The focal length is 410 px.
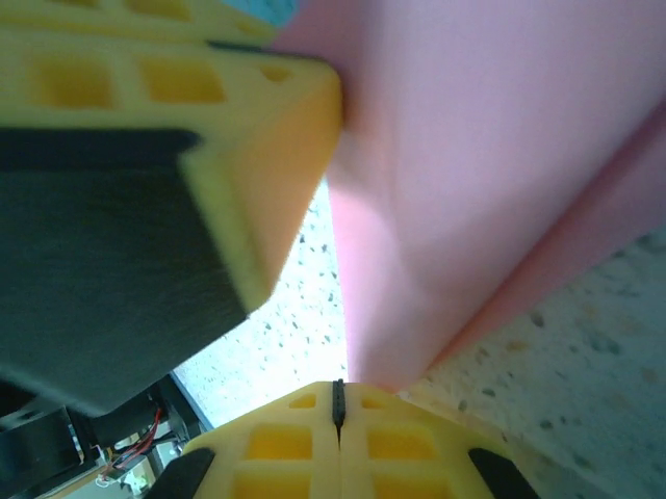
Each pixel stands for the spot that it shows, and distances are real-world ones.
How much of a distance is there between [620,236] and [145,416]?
40.2cm

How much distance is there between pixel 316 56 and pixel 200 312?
1.80 inches

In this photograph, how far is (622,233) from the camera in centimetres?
4.7

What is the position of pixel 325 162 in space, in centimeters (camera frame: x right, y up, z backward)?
(-0.2, 1.6, -7.3)

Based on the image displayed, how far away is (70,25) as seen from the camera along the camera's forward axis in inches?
2.01

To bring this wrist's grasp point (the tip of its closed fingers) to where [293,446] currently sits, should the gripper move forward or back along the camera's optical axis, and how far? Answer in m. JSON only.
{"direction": "back", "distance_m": 0.023}

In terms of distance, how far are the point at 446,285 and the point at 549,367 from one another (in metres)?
0.02

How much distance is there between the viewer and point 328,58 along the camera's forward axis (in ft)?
0.22

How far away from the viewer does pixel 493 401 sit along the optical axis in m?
0.07

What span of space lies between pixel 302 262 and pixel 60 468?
0.33 meters

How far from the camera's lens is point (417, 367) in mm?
83

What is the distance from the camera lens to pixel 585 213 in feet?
0.16

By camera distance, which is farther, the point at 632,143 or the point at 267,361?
the point at 267,361

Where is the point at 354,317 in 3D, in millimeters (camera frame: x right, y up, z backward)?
(5, -15, -94)

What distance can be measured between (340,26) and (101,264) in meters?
0.05

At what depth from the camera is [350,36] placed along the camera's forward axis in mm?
63

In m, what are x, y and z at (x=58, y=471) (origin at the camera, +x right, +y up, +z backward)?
(-0.211, -0.167, -0.309)

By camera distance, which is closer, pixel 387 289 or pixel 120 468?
pixel 387 289

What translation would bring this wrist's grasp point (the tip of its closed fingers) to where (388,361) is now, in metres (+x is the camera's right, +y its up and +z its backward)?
(0.010, 0.011, 0.004)

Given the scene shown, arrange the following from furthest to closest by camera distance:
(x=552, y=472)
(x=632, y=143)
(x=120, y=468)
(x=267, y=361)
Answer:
(x=120, y=468) > (x=267, y=361) > (x=552, y=472) > (x=632, y=143)

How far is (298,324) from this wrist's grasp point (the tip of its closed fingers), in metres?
0.03

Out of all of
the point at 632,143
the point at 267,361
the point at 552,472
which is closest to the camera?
the point at 632,143

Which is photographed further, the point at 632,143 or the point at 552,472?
the point at 552,472

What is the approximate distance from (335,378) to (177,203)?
0.08 m

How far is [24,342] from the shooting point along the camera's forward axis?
4.9 cm

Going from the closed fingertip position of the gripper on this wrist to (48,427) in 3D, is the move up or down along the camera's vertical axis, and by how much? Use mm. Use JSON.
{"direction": "down", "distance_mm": 102}

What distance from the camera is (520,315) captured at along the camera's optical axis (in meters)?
0.06
